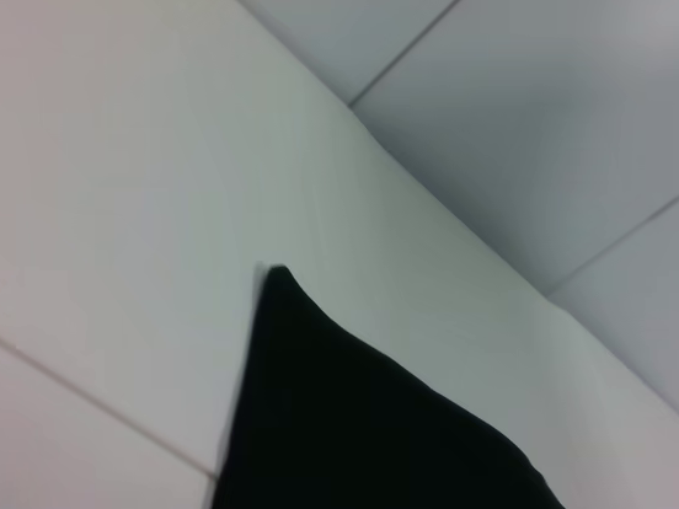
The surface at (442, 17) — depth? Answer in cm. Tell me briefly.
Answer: Depth: 82.1 cm.
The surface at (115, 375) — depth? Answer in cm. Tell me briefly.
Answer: Depth: 31.8 cm.
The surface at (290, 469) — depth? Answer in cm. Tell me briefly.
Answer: Depth: 35.9 cm.
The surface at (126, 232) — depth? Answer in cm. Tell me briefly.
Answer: Depth: 38.8 cm.
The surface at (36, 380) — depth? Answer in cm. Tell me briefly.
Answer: Depth: 28.6 cm.
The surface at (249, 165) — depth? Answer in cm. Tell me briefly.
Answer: Depth: 55.8 cm.
